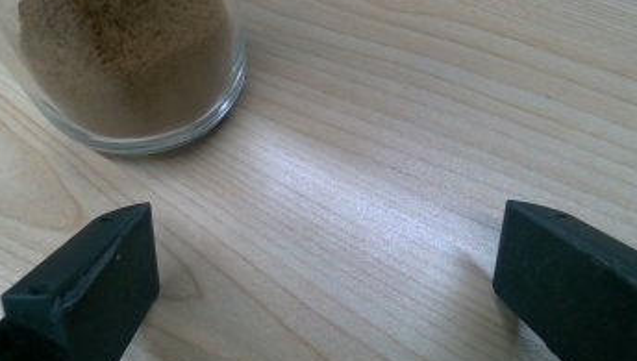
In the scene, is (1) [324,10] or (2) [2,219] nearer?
(2) [2,219]

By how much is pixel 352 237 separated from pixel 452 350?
49mm

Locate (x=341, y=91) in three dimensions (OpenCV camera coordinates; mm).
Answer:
(10, -40, 184)

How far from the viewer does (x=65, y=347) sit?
2.29 inches

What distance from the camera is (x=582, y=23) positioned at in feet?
0.705

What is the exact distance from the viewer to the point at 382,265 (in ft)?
0.469

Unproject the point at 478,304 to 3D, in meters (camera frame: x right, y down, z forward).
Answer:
(0.054, 0.042, 0.138)

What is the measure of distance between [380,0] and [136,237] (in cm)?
18.7

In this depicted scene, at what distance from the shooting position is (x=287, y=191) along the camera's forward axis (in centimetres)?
15.5

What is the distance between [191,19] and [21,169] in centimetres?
9.6

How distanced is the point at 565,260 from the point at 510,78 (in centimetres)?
13.3

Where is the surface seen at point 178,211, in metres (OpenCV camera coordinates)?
(-0.053, 0.012, 0.147)

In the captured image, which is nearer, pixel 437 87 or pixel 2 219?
pixel 2 219

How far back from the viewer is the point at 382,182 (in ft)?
0.526

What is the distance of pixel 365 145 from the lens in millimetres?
169

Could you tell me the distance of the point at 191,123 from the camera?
0.149 meters

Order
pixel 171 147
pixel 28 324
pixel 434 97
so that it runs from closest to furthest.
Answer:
1. pixel 28 324
2. pixel 171 147
3. pixel 434 97

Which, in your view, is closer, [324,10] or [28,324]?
[28,324]

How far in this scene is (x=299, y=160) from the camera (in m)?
0.163

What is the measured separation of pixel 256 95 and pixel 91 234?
0.114 m

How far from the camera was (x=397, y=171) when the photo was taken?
6.44 inches

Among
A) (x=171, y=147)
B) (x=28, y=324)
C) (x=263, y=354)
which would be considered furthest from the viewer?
(x=171, y=147)

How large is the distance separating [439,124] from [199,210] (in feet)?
0.350
